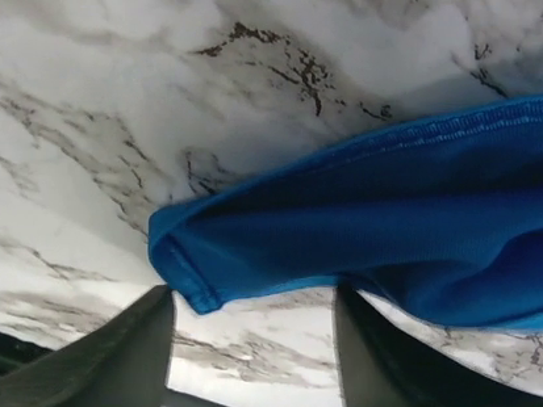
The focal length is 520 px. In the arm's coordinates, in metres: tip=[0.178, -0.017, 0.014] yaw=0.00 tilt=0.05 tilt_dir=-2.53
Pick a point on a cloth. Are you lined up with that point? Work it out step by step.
Cloth: pixel (534, 213)
Where the gripper would land: (252, 296)
Gap right in the picture ≈ 0.055 m
Gap up in the picture ≈ 0.057 m
Picture right, in the arm's axes = (cos(yaw), sin(yaw)) = (cos(0.00), sin(0.00)) = (1.000, 0.000)
Picture up, in the arm's axes = (-sin(yaw), cos(yaw)) = (0.000, 1.000)
Move = gap right × picture right + gap up × picture up = 0.055 × (1.000, 0.000) + 0.057 × (0.000, 1.000) = (0.055, 0.057) m
Target = tip + move = (0.178, -0.017) + (0.055, 0.057) = (0.233, 0.040) m
Length of the move = √(0.055² + 0.057²) = 0.079 m
Lined up (within 0.02 m)? 0.079 ≥ 0.02, so no
